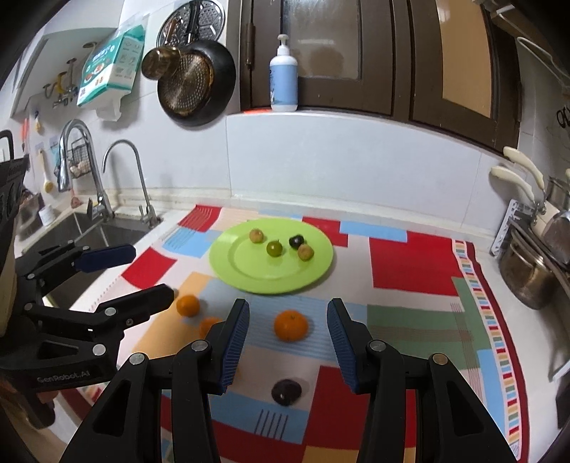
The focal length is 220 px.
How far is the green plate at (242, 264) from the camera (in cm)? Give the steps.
True size: about 21.6 cm
Edges: (209, 256), (332, 256)
Size in the image = 332 - 209 = 123 px
Distance from the camera = focal length * true size / size in the image = 220 * 21.6 / 123 = 38.6 cm
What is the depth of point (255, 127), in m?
0.429
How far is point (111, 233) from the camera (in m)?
0.522
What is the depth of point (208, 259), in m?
0.396
